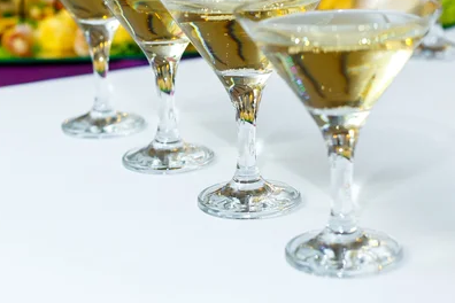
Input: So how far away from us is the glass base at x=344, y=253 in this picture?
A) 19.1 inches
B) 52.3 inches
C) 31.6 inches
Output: C) 31.6 inches
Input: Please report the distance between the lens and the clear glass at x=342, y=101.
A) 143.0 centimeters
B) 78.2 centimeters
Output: B) 78.2 centimeters
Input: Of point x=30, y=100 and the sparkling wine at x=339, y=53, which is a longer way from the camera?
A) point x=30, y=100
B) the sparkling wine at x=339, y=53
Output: A) point x=30, y=100
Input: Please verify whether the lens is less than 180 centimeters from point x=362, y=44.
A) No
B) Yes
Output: B) Yes
